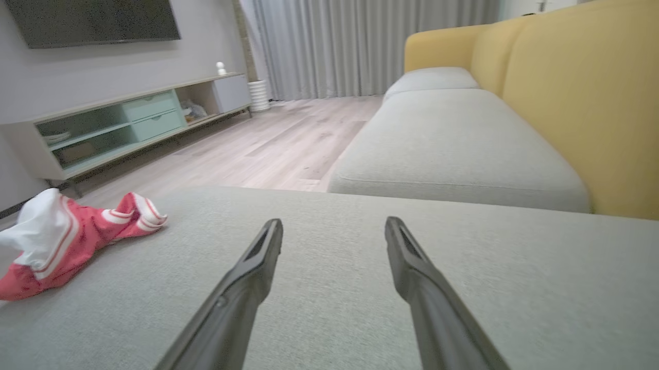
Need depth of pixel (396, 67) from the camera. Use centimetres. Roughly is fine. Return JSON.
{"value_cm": 326}
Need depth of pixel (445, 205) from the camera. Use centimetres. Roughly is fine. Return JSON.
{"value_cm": 40}
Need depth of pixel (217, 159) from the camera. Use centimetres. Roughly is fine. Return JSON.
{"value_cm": 190}
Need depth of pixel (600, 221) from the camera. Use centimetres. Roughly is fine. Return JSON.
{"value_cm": 33}
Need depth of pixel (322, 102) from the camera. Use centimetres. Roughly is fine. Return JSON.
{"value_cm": 347}
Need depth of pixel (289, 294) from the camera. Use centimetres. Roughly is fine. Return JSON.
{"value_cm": 27}
